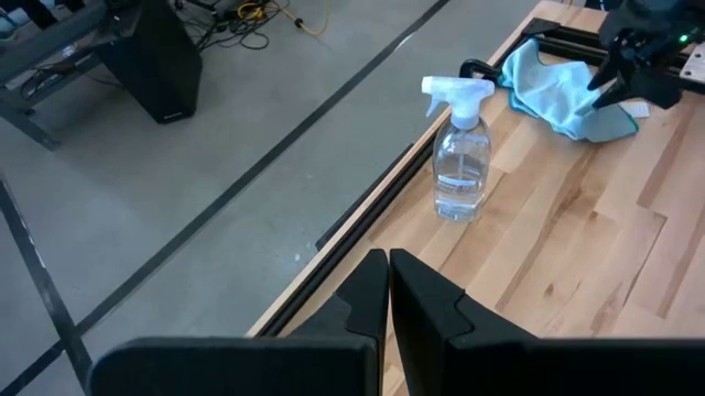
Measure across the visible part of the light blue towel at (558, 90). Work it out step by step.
True size: about 26.4 cm
Edges: (504, 62), (636, 131)
Apparent size = sqrt((636 - 504)^2 + (131 - 62)^2) = 149 px
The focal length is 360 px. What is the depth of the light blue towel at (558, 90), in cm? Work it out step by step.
Depth = focal length * true size / apparent size = 360 * 26.4 / 149 = 63.8 cm
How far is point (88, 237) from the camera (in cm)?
190.4
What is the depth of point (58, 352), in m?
1.562
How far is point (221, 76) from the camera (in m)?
2.471
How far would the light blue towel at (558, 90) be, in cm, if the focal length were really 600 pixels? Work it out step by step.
Depth = focal length * true size / apparent size = 600 * 26.4 / 149 = 106.3 cm
